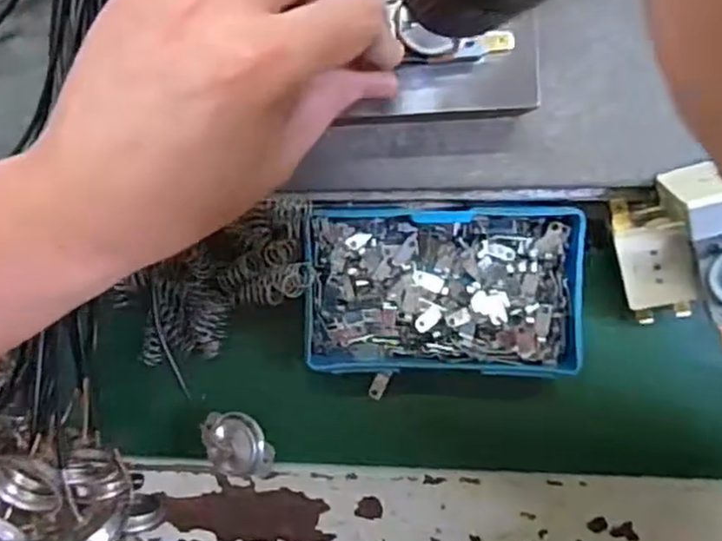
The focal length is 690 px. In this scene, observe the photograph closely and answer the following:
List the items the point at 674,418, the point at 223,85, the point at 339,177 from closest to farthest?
the point at 223,85 < the point at 339,177 < the point at 674,418

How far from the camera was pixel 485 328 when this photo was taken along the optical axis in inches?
12.60

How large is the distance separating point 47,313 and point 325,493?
17.4cm

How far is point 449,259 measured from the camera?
32.4 centimetres

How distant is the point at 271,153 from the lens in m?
0.218

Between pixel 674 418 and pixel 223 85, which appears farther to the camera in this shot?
pixel 674 418

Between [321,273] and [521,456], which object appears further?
[521,456]

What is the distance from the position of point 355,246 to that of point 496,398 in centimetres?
10.4

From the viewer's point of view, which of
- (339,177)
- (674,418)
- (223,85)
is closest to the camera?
(223,85)

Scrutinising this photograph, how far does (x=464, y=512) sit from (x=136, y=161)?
229 millimetres

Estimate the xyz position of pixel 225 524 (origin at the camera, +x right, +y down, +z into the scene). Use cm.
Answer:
(-6.7, 12.1, 33.9)

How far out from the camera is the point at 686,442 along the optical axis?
13.05 inches

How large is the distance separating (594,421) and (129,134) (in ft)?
0.820

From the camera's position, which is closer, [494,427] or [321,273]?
[321,273]

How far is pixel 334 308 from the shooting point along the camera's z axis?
0.319 metres

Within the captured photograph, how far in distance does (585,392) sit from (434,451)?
7.5 cm

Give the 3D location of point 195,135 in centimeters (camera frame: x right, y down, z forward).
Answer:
(-4.9, -4.0, 19.8)

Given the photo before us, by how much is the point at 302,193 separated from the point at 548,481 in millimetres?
172

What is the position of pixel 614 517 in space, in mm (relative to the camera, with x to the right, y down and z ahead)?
(109, 108, 343)

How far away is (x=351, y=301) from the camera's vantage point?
321 mm

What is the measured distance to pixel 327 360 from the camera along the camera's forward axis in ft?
1.040

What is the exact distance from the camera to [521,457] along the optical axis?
355mm

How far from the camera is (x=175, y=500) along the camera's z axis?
33.7 cm
